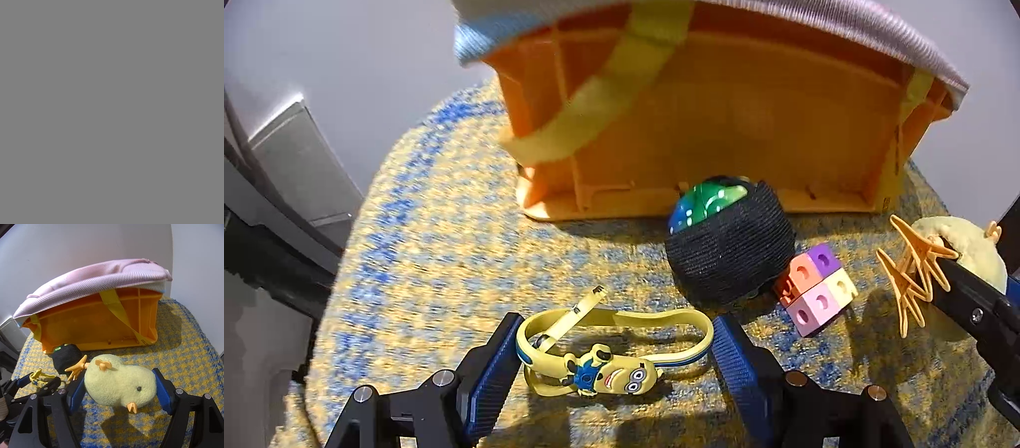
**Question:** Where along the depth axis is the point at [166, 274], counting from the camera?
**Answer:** 11.2 cm

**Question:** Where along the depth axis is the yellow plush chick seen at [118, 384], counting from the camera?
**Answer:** 8.1 cm

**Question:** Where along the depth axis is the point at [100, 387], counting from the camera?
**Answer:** 8.2 cm

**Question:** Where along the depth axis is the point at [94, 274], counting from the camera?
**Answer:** 25.6 cm

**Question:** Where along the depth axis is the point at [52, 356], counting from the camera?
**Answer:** 17.0 cm

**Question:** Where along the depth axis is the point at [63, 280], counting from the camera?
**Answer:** 24.7 cm

